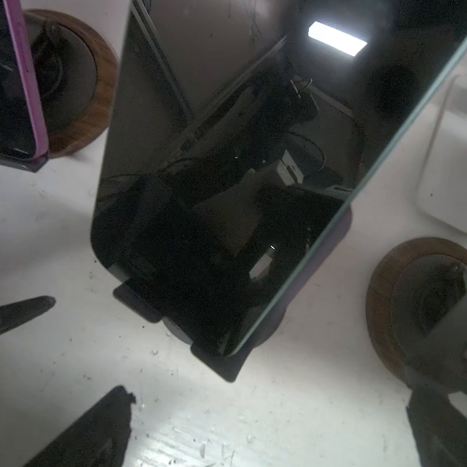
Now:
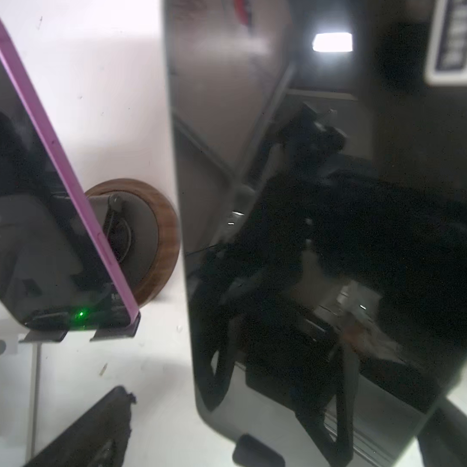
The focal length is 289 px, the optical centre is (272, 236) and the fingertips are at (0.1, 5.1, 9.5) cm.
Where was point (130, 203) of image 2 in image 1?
[72, 44]
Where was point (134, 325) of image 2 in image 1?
[38, 162]
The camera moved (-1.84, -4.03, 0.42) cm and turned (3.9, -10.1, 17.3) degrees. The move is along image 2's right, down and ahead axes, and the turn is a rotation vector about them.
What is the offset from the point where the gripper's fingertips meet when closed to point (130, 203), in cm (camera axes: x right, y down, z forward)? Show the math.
Same point in image 1: (72, 44)
Lens distortion: small, but non-square pixels can throw off triangulation
Estimated depth ≈ 20.5 cm
Right of the camera = (x - centre x) × depth / focal length = (130 - 272) × 20.5 / 289 = -10.1 cm
Down from the camera = (y - centre y) × depth / focal length = (203 - 236) × 20.5 / 289 = -2.3 cm
Offset = (right, down, depth) - fingertips = (-10.1, -2.3, 20.5) - (0.1, 5.1, 9.5) = (-10.2, -7.4, 11.0) cm
Would closing now pinch that exact spot? no
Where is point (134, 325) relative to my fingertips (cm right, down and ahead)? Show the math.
Same point in image 1: (38, 162)
Lens distortion: small, but non-square pixels can throw off triangulation
Estimated depth ≈ 16.8 cm
Right of the camera ≈ -8.0 cm
Down from the camera ≈ 4.8 cm
Offset = (right, down, depth) - fingertips = (-8.0, 4.8, 16.8) - (0.1, 5.1, 9.5) = (-8.1, -0.3, 7.3) cm
Would closing now pinch that exact spot? no
